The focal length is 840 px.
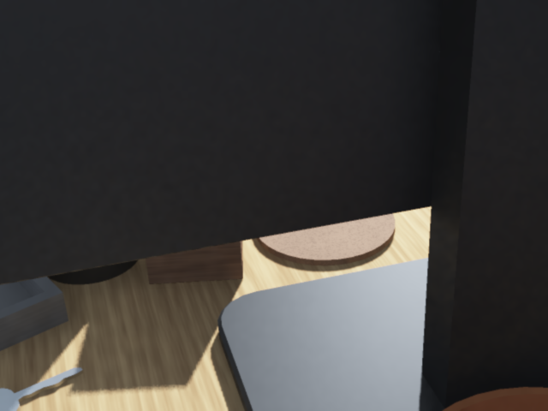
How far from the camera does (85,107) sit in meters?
0.29

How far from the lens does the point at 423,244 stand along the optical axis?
503mm

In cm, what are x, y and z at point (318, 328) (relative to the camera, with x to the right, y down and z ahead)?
(2.2, 6.2, 42.0)

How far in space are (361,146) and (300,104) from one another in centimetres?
3.2

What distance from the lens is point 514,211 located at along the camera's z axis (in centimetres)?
32.5

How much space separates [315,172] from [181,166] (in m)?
0.05

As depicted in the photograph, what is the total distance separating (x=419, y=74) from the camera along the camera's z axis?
1.034 feet

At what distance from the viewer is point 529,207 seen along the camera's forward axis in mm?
326

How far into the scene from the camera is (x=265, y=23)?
0.950ft

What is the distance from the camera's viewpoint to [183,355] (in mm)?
422

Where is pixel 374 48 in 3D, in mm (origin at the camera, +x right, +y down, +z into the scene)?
(37, -57, 305)

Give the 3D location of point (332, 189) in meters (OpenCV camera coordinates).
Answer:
(0.023, -0.006, 0.329)

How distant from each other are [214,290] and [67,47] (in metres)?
0.22

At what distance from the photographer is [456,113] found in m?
0.31

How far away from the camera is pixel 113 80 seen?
285 mm

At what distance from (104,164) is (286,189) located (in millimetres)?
70
